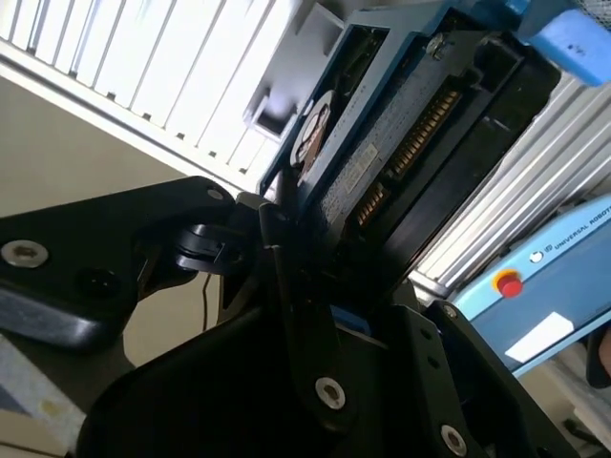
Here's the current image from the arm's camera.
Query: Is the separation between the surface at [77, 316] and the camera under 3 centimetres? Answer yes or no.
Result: no
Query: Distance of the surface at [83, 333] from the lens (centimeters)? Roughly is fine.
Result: 6 centimetres
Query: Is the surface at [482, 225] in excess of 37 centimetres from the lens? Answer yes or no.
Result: yes
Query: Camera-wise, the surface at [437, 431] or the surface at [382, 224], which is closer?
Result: the surface at [437, 431]
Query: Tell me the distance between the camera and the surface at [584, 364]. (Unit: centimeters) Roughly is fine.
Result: 93 centimetres
